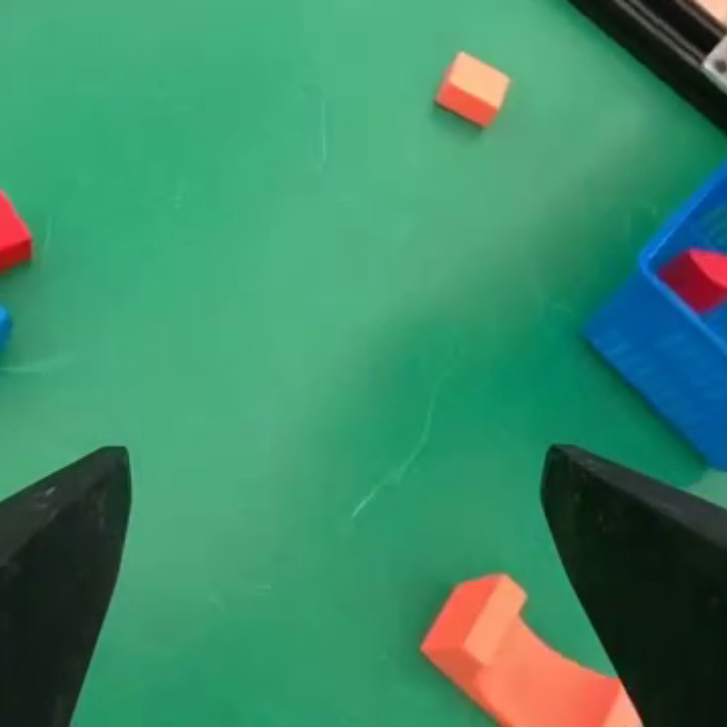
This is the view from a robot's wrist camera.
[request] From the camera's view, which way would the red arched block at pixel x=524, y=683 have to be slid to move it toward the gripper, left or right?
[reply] Left
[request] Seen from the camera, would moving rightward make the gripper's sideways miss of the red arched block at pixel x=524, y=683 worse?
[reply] No
